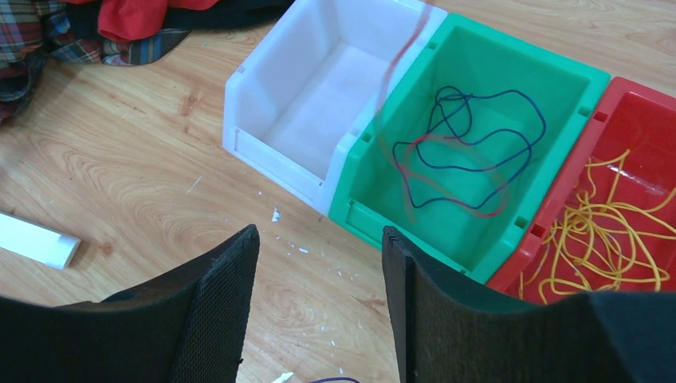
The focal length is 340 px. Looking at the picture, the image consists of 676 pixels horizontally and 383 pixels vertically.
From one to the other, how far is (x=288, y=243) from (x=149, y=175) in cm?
17.0

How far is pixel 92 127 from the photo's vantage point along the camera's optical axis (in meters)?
0.386

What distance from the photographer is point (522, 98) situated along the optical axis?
0.273m

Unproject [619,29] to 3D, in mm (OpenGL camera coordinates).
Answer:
(270, 152, -322)

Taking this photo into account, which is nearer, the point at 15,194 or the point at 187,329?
the point at 187,329

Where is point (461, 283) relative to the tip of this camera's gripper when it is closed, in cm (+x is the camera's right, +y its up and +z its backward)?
(3.8, -0.4, 6.4)

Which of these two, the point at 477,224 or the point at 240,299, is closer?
the point at 240,299

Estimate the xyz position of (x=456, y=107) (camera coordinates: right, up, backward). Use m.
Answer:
(0.113, 0.076, -0.317)

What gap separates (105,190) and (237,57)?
201 millimetres

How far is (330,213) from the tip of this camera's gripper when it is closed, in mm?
123

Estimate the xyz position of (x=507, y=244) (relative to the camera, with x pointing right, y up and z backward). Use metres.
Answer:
(0.103, -0.033, -0.204)

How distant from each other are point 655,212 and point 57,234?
0.516 metres

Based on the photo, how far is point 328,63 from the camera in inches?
14.09

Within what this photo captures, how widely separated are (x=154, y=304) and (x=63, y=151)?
1.384 feet

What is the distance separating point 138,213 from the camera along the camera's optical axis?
341mm

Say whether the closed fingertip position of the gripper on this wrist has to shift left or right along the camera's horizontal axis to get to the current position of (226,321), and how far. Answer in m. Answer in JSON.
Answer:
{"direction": "left", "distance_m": 0.027}

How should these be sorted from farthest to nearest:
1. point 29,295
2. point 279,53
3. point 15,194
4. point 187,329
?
point 15,194
point 29,295
point 279,53
point 187,329

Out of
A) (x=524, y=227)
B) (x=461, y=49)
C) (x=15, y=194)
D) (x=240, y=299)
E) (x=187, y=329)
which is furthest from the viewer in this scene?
(x=15, y=194)

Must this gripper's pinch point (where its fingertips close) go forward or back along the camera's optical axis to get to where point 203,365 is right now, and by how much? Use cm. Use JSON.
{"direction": "back", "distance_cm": 6.4}

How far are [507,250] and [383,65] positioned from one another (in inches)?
8.81

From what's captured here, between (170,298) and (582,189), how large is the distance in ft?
1.009

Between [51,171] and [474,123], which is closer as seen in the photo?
[474,123]

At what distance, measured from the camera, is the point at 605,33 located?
0.323m

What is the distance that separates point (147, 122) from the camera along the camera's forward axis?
0.376 meters

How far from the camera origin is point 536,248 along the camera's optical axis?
199 mm

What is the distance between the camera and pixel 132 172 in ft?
1.173

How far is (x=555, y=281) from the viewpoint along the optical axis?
22.9 cm
